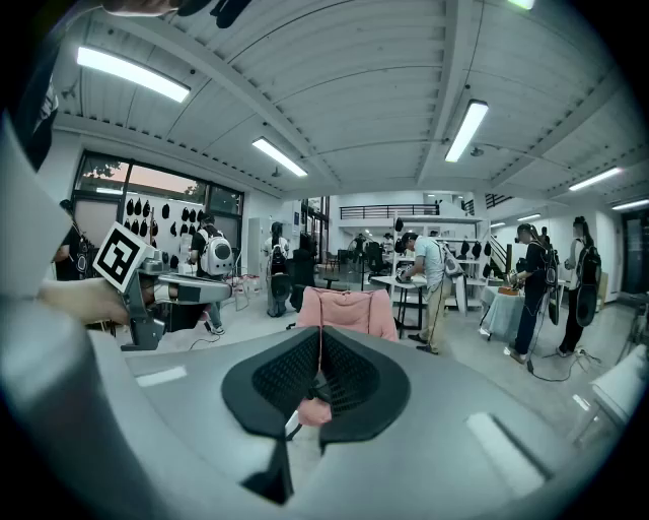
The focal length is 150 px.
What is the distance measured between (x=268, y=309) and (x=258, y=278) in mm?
993

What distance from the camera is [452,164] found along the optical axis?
2307mm

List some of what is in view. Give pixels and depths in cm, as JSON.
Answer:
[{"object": "pink armchair", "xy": [345, 310], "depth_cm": 106.3}]

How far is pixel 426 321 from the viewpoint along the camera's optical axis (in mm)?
1563

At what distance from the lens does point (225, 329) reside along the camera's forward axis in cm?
183.2

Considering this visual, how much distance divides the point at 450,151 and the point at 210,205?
4457 millimetres

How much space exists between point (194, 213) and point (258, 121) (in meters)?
2.22

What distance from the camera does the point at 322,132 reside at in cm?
201.1

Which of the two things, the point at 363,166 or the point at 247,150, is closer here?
the point at 247,150

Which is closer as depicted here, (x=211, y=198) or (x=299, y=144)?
(x=299, y=144)

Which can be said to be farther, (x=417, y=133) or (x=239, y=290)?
(x=239, y=290)

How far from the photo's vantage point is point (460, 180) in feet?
8.98

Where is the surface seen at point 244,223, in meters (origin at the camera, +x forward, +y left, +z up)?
(3.535, 2.010, 0.681)

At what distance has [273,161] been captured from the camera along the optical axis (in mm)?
2796

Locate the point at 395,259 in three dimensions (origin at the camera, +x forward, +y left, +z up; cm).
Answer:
(295.1, -144.0, -16.8)

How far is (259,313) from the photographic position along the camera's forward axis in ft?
8.18

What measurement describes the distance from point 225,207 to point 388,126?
142.98 inches

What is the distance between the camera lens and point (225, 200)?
314.2 centimetres
